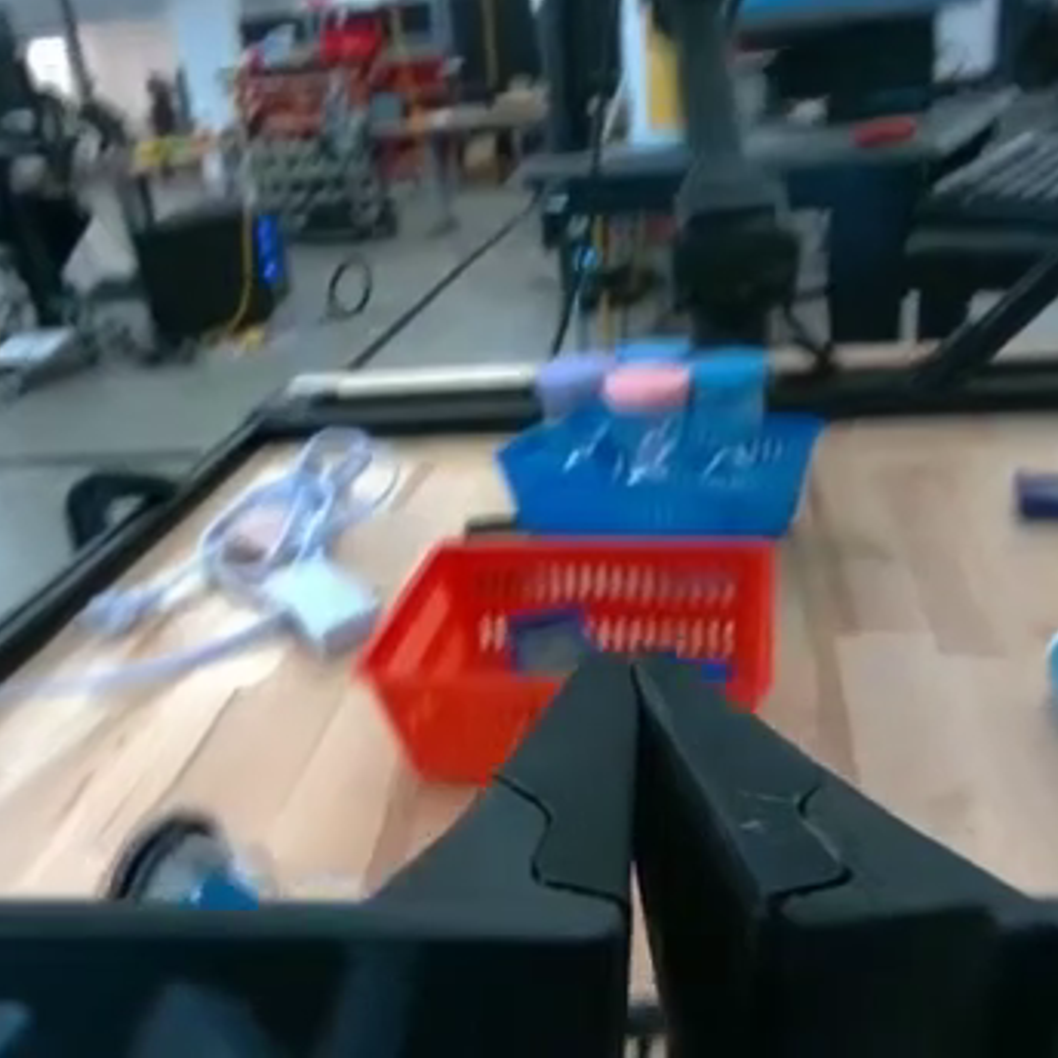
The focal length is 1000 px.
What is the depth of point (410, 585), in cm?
42.9
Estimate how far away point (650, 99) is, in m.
1.07
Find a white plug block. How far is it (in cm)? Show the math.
Location: (327, 601)
Opposite edges: (295, 630), (349, 576)
Apparent span = √((349 - 295)² + (630 - 576)²) = 76 px
True span ≈ 4.0 cm
Distance from the camera = focal length · true span / apparent span = 1000 · 4.0 / 76 = 52.6 cm
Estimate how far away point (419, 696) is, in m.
0.37
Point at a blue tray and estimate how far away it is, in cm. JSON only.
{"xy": [573, 502], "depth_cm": 54.5}
